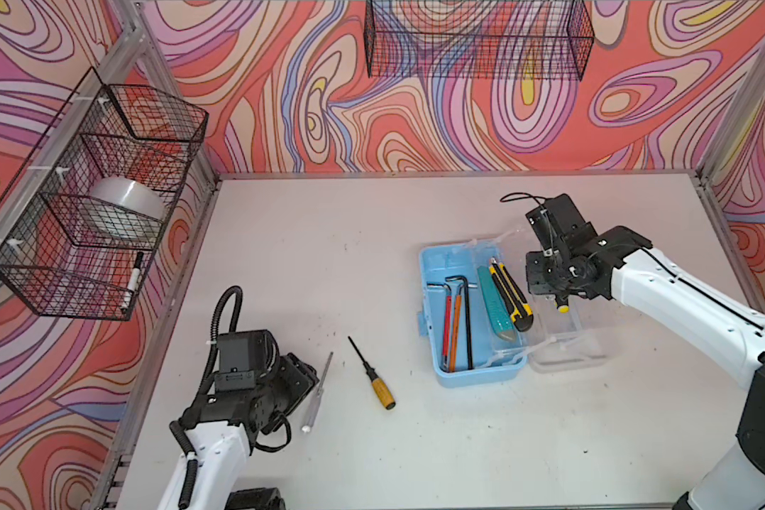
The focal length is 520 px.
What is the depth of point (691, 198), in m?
1.218
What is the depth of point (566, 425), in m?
0.867
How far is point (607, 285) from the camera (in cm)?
61.1
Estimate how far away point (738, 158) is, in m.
1.174
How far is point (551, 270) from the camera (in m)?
0.744
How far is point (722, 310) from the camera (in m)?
0.513
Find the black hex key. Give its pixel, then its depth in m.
(469, 324), 0.976 m
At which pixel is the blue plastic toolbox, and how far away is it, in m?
(475, 322), 0.995 m
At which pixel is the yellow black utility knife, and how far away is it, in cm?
(521, 311), 90.0 cm
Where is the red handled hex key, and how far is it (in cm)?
(447, 310), 100.9 cm
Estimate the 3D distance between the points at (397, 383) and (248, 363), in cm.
31.1
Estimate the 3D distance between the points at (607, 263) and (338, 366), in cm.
54.4
